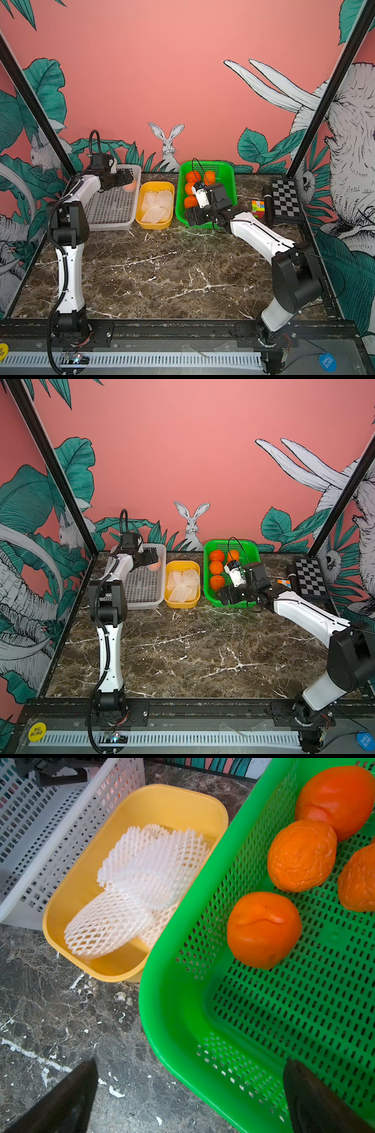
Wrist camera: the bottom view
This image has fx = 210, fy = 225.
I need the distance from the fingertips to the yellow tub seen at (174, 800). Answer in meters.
0.308 m.
